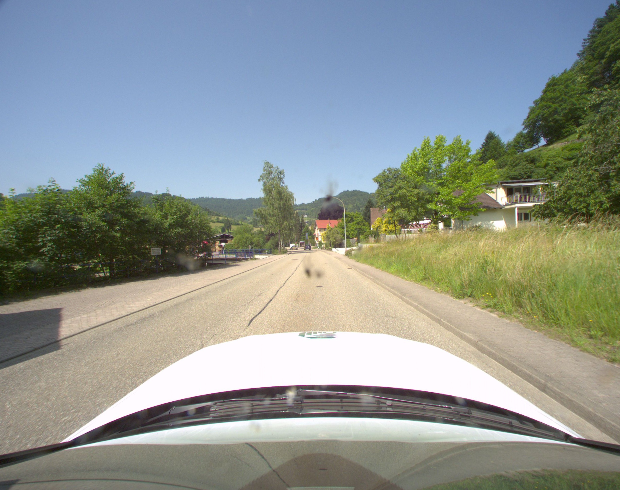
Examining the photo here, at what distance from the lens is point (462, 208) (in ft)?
85.7

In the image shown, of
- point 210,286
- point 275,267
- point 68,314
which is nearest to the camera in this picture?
point 68,314

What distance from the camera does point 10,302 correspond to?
29.5 ft

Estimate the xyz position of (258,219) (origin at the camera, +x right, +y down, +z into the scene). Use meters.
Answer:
(-10.23, -4.30, 42.88)

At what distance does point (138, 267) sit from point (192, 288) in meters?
10.1

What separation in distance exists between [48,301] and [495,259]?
1501cm

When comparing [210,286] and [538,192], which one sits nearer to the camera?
[210,286]

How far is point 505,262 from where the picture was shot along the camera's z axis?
548 centimetres

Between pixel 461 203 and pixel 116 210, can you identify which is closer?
pixel 116 210

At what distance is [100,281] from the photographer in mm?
12820

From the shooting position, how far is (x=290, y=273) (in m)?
12.6

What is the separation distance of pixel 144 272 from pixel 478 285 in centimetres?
1911

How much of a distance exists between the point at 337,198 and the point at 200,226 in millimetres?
16269

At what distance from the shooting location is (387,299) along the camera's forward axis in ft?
21.0

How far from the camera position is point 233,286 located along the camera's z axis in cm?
943

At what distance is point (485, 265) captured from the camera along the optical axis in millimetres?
5904

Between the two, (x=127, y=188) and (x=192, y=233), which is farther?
(x=192, y=233)

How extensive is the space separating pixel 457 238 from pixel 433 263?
632 cm

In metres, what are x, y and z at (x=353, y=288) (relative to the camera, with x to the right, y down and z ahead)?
(1.34, 1.53, 7.99)

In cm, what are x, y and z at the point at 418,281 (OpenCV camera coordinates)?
(357, 127, 792)

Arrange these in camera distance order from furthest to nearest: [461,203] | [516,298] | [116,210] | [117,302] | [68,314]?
1. [461,203]
2. [116,210]
3. [117,302]
4. [68,314]
5. [516,298]

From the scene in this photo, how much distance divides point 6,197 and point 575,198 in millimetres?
27957

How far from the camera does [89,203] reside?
1270 centimetres
